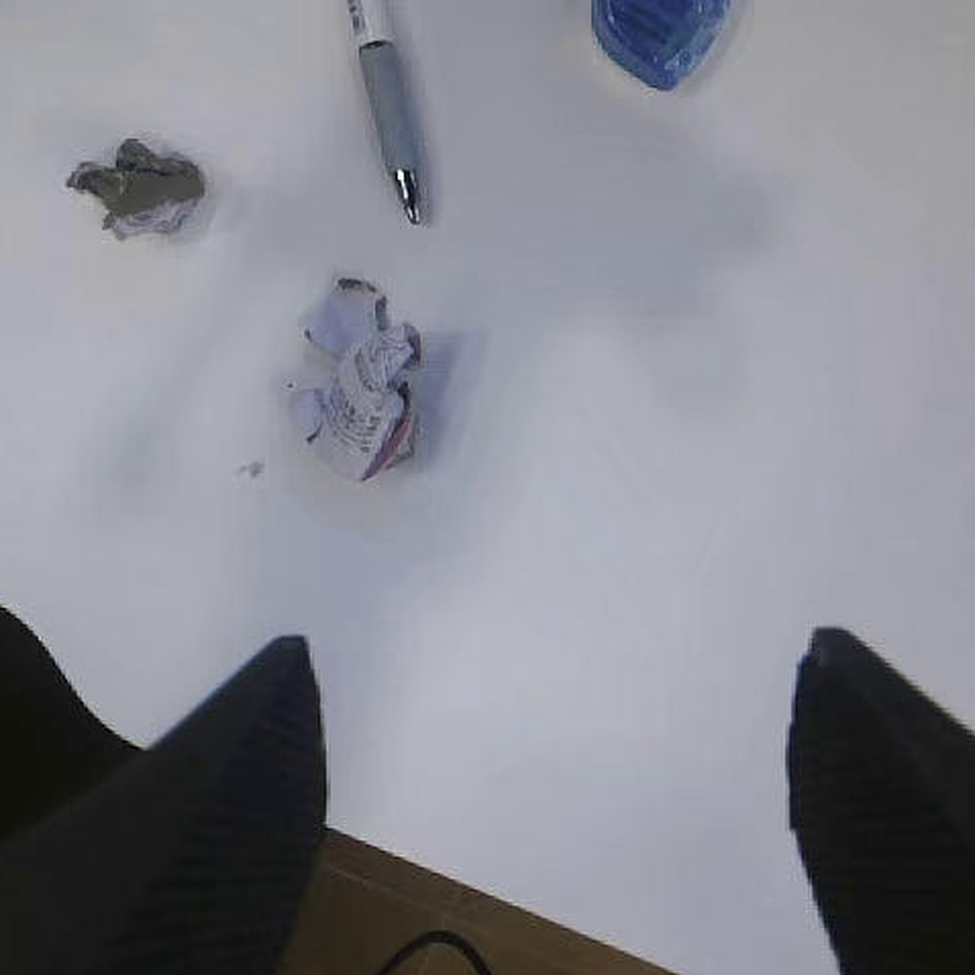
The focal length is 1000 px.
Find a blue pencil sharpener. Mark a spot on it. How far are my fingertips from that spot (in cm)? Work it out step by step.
Where the fingertips would meet: at (552, 660), depth ≈ 12.1 cm
Blue pencil sharpener: at (661, 39), depth ≈ 31.6 cm
Ahead = object depth − fingertip depth = 31.6 − 12.1 = 19.5 cm
Right of the fingertips ≈ 3.2 cm
Down from the fingertips ≈ -15.5 cm
Straight-line distance = √(ahead² + right² + down²) = √(19.5² + 3.2² + (-15.5)²) = 25.1 cm
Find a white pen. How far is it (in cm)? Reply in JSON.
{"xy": [380, 62], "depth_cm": 31.4}
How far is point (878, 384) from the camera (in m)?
0.339
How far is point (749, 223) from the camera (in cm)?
33.4
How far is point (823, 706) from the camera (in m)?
0.108
